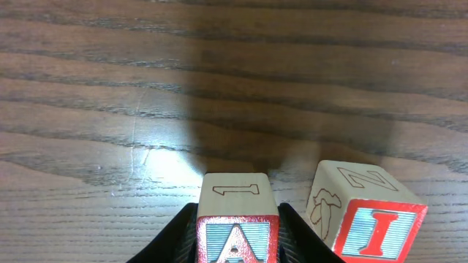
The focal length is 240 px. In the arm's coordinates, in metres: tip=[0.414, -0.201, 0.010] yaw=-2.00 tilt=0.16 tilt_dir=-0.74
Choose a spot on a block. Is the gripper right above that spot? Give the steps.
Block: at (366, 212)
Where the gripper would land: (233, 215)
Gap right in the image: about 0.046 m
Gap up in the image: about 0.009 m
Image right, in the arm's axes = (cos(yaw), sin(yaw)) = (cos(-2.00), sin(-2.00)) = (-0.416, -0.909)
Image up, in the arm's axes = (-sin(yaw), cos(yaw)) = (0.909, -0.416)
Move = gap right * image right + gap up * image up = 0.046 * (-0.416, -0.909) + 0.009 * (0.909, -0.416) = (-0.011, -0.046) m
New position = tip + move = (0.414, -0.201) + (-0.011, -0.046) = (0.403, -0.247) m
Distance to move = sqrt((-0.011)^2 + (-0.046)^2) = 0.047 m
Lined up (within 0.02 m)? 0.047 >= 0.02, so no
